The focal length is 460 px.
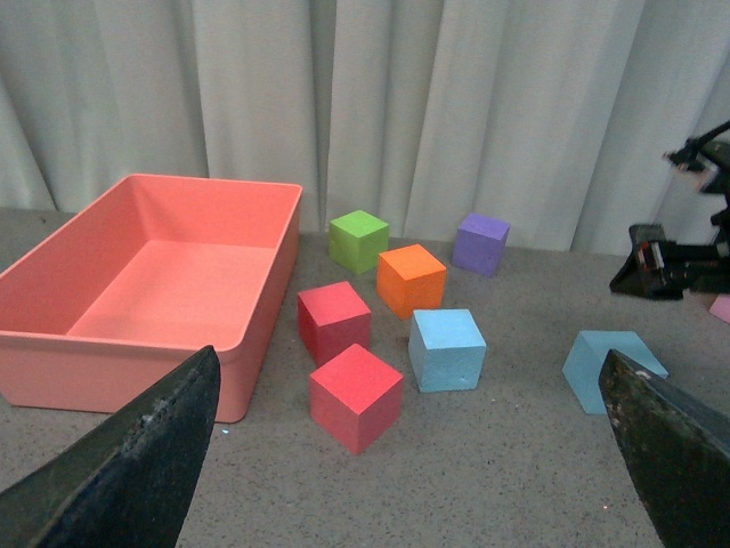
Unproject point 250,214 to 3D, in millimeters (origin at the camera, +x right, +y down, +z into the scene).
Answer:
(-161, -94, 645)

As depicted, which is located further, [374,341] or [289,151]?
[289,151]

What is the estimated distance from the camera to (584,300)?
0.613 metres

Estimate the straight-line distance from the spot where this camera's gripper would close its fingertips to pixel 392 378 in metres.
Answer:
0.297

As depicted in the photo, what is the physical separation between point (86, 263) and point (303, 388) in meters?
0.302

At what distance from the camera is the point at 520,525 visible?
13.73 inches

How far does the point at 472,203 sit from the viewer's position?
696 mm

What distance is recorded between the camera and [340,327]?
45.8 cm

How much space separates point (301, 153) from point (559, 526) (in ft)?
1.776

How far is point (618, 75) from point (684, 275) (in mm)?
348

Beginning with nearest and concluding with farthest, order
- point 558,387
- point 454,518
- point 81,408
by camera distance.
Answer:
point 454,518 < point 81,408 < point 558,387

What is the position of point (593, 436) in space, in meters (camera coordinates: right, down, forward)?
(0.215, 0.146, 0.424)

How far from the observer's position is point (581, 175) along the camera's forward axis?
2.133 feet

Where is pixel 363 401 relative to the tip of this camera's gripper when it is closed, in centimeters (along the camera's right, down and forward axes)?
(-1.0, 7.6, 26.8)

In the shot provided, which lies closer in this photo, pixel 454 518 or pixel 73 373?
pixel 454 518

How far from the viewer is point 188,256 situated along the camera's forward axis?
0.645 metres

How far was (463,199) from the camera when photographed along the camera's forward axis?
2.230ft

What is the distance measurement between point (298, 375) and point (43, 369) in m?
0.221

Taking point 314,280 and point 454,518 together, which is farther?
point 314,280

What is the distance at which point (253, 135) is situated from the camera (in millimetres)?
650

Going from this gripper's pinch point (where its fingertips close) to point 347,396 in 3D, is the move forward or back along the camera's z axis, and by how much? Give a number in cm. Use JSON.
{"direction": "forward", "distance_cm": 27.1}

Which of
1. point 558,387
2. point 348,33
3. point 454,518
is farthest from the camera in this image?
point 348,33

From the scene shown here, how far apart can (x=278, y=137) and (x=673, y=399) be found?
2.084 feet

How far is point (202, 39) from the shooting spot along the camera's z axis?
0.584 m

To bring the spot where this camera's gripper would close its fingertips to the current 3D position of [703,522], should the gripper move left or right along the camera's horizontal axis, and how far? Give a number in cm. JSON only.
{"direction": "right", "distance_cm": 4.6}

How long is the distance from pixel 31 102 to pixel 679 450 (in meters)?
0.847

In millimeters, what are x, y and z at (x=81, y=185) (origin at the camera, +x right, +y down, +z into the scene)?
(-459, -154, 732)
